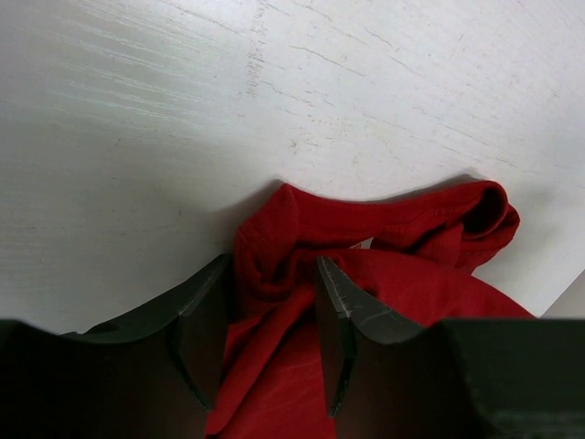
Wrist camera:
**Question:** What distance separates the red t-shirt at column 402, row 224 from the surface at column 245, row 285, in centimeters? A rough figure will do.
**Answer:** 10 cm.

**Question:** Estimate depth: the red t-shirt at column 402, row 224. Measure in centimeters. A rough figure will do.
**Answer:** 20 cm.

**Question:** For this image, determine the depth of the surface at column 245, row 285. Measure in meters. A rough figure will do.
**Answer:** 0.15 m.

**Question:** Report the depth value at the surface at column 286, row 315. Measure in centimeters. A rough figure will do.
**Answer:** 17 cm.

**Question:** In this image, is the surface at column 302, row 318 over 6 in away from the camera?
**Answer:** Yes.

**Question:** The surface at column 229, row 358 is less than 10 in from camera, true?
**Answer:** Yes.

